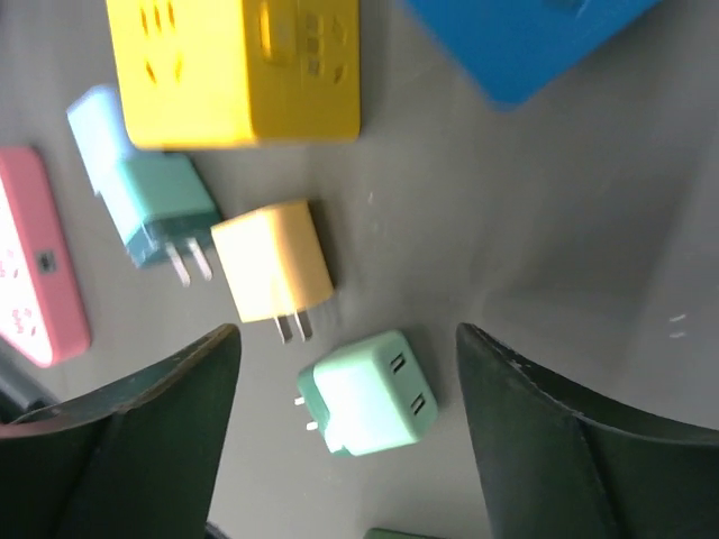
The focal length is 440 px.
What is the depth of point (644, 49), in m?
0.118
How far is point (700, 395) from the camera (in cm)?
13.2
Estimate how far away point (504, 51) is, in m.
0.090
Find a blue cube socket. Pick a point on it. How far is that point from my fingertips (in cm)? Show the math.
Where the fingertips would meet: pixel (348, 333), depth ~ 14.9 cm
Blue cube socket: pixel (161, 207), depth ~ 19.4 cm
Forward = object depth - fingertip depth = 19.4 - 14.9 = 4.5 cm
Right of the fingertips ~ -8.4 cm
Down from the fingertips ~ -4.9 cm
Straight-line distance = sqrt(forward**2 + right**2 + down**2) = sqrt(4.5**2 + (-8.4)**2 + (-4.9)**2) = 10.7 cm
